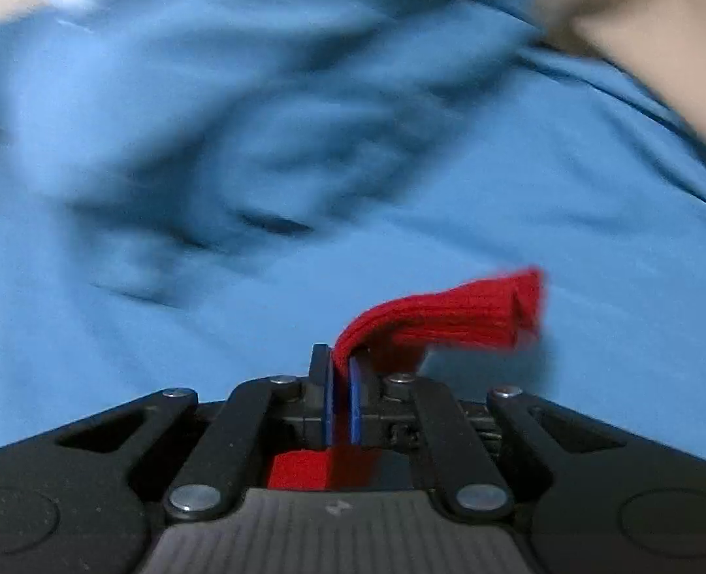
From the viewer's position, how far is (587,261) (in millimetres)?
244

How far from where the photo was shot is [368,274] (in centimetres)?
27.1

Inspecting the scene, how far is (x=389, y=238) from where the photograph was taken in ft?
0.944

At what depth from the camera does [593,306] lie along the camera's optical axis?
0.223 meters

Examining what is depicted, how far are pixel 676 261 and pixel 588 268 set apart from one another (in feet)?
0.186

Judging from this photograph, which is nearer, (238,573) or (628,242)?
(238,573)

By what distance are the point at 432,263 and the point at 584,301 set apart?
0.086 meters

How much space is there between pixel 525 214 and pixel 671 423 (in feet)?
0.503

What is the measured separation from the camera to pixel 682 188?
270 millimetres

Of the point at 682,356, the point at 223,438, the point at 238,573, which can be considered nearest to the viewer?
the point at 238,573

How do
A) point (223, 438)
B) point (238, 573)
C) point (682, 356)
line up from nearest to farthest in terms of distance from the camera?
point (238, 573) < point (223, 438) < point (682, 356)

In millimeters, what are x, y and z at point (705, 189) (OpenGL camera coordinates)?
(236, 61, -257)

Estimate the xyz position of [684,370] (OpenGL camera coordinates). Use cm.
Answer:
(15.4, -4.1, -18.6)

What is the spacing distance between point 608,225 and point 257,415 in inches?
9.78

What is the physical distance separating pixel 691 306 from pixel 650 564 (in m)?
0.217

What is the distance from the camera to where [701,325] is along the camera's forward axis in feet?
0.652

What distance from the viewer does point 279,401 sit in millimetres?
101

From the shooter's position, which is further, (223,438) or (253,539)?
(223,438)

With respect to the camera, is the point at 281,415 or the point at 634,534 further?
the point at 281,415

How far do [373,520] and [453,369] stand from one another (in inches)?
5.96

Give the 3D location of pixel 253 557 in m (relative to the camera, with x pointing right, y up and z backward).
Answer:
(-0.012, -0.032, -0.051)

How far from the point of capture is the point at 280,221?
0.310 metres

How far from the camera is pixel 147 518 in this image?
5.4 cm
